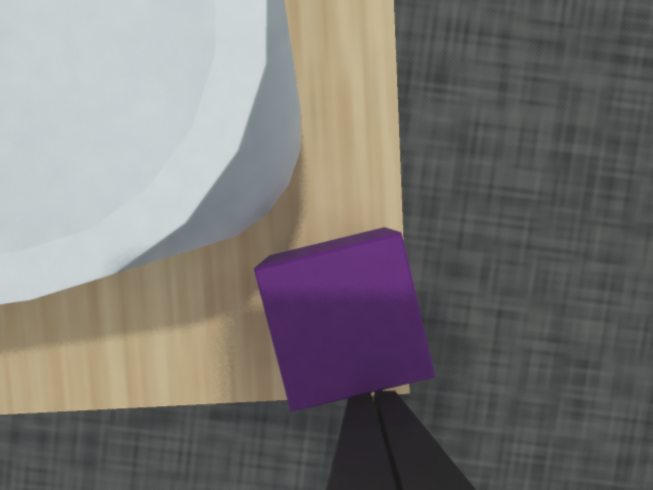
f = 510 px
Input: If you measured from the camera, would point [619, 149] or the block at [344, 317] be closer? Reply in plain English.
Output: Pretty sure it's the block at [344, 317].
Input: does the camera sit more than 0.3 meters from point [306, 63]
Return a boolean.
Output: false
Input: How far is point [67, 480] from where the picture was taken? [m] Reply in plain English.
Output: Point [67, 480] sits about 0.159 meters away.
